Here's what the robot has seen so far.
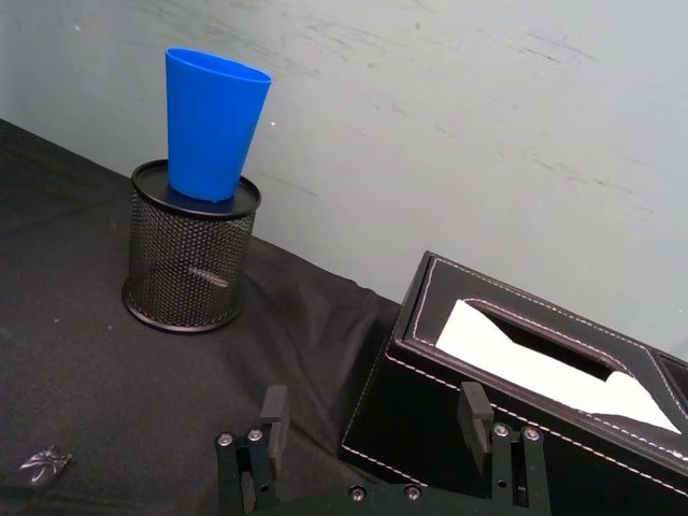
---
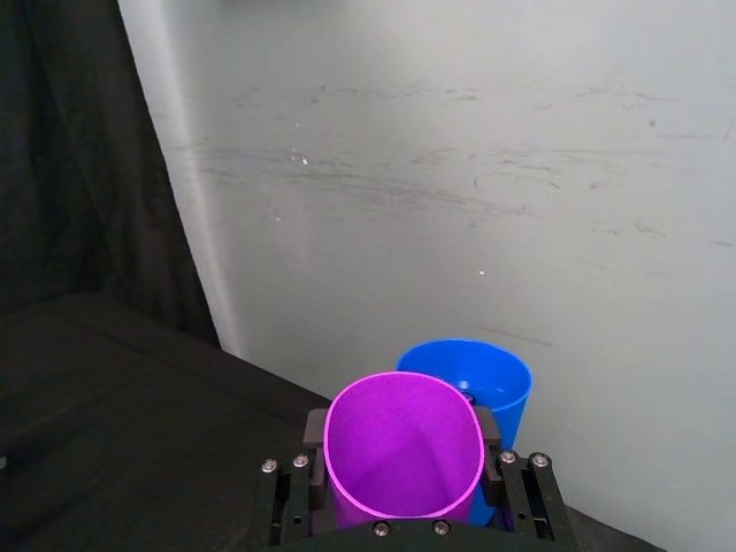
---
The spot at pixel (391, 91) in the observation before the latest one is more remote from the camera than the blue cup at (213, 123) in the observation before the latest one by 0.387 meters.
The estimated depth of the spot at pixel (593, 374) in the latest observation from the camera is 0.608 meters.
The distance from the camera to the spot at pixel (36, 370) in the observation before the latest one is 0.240 meters.
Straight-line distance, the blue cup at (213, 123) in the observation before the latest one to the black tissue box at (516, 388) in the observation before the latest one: 0.218 meters.
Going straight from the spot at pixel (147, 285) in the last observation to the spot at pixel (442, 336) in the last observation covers 0.610 meters.
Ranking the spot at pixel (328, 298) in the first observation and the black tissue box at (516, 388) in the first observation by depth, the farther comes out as the spot at pixel (328, 298) in the first observation.
